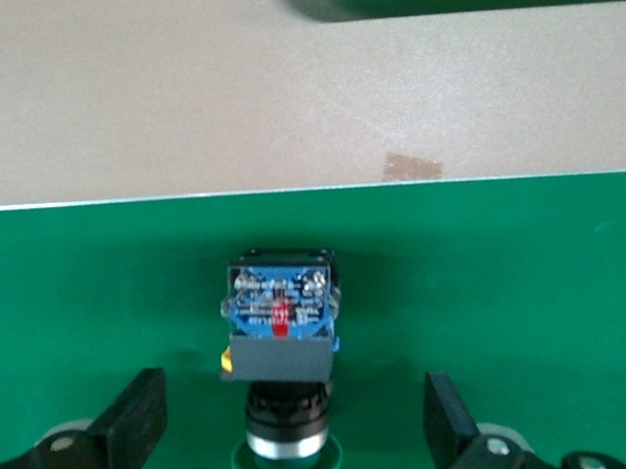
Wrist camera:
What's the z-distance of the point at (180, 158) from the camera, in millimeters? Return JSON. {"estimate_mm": 238}
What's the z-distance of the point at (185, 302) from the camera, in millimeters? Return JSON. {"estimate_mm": 170}
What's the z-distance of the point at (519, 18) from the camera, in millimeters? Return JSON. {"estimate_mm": 211}
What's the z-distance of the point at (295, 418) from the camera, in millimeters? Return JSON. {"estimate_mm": 148}
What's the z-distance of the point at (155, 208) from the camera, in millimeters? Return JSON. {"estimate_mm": 166}
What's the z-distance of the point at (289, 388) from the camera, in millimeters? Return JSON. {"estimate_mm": 149}
